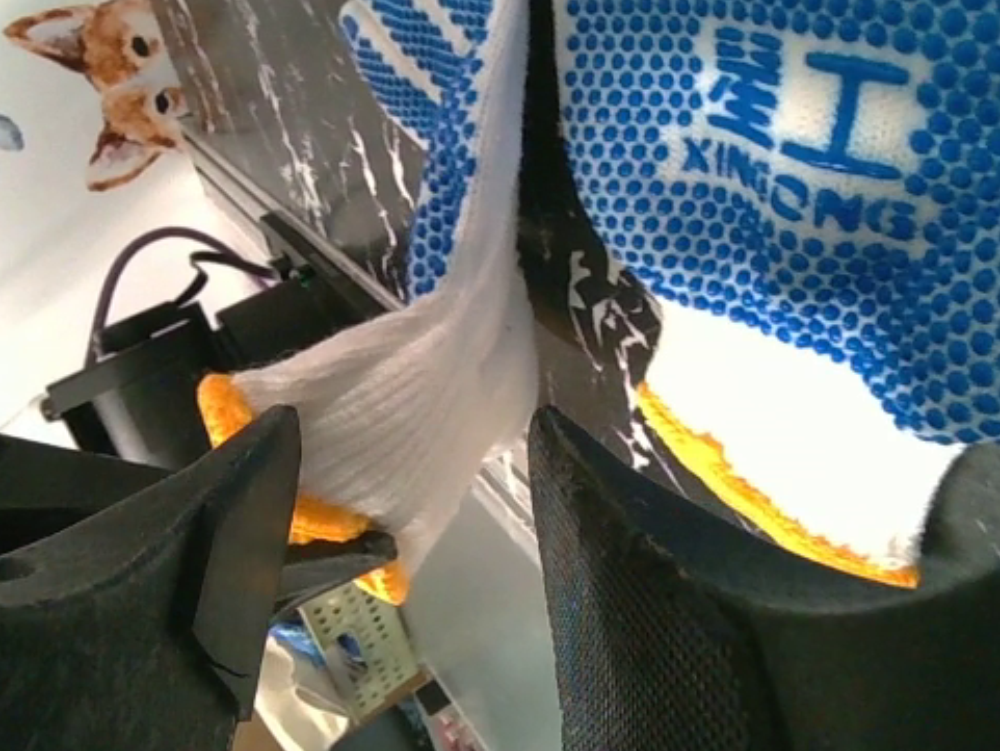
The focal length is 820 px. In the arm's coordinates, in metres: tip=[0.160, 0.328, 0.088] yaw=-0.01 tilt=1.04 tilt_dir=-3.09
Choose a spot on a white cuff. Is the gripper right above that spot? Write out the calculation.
White cuff: at (427, 369)
Going straight down, the gripper lands at: (666, 297)
Offset right in the image ≈ -0.011 m
Offset up in the image ≈ -0.003 m
Image right, in the arm's axes = (cos(yaw), sin(yaw)) = (cos(-0.01), sin(-0.01)) = (1.000, -0.010)
Image up, in the arm's axes = (-sin(yaw), cos(yaw)) = (0.010, 1.000)
Move = offset right * image right + offset up * image up = -0.011 * (1.000, -0.010) + (-0.003) * (0.010, 1.000) = (-0.011, -0.003) m
New position = tip + move = (0.160, 0.328) + (-0.011, -0.003) = (0.149, 0.325) m
Distance to move = sqrt((-0.011)^2 + (-0.003)^2) = 0.011 m
Lined up (within 0.02 m)? 0.011 < 0.02, so yes
